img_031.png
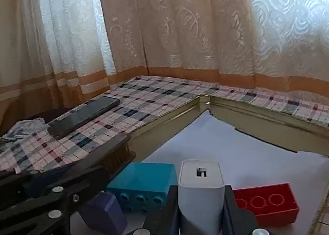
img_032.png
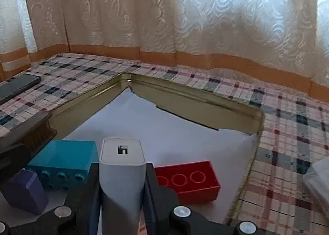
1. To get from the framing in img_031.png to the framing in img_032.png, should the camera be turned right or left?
Right
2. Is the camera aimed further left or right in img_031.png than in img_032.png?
Left
